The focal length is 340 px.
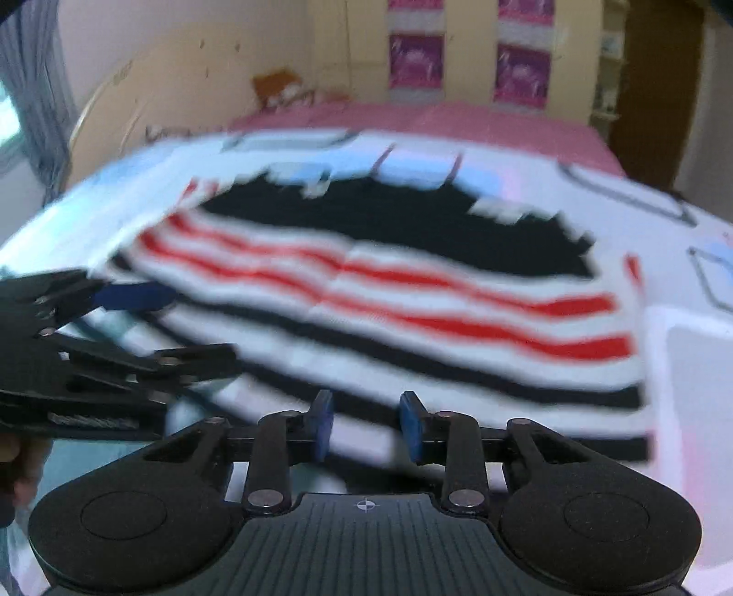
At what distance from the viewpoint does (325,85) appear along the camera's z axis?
2116 mm

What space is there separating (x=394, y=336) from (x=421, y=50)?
2432mm

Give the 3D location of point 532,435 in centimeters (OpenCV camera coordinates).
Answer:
(4.4, 3.2, 8.1)

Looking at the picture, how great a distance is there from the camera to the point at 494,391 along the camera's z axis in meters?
0.177

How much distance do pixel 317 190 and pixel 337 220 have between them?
7.5 centimetres

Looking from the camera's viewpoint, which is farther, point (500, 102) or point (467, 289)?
point (500, 102)

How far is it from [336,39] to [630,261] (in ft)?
8.323

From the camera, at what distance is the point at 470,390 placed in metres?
0.179

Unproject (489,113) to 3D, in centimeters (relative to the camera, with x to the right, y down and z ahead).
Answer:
(62.0, -105.2, 146.0)

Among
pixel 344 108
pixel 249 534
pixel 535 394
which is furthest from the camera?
pixel 344 108

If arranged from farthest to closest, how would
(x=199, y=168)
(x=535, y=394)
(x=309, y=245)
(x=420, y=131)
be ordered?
(x=420, y=131) → (x=199, y=168) → (x=309, y=245) → (x=535, y=394)

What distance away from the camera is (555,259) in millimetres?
252

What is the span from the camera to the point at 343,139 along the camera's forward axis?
19.35 inches

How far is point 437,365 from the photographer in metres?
0.192

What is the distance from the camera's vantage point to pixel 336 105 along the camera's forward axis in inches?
67.92

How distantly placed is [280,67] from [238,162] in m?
1.801

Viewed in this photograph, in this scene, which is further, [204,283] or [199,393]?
[204,283]

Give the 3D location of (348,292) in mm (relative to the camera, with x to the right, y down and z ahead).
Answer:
(-14, -18, 237)

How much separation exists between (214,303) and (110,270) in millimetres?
146

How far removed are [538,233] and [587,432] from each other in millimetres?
191

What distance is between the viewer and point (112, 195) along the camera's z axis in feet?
1.421

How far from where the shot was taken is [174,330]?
0.219 m

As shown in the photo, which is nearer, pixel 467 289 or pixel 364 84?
pixel 467 289
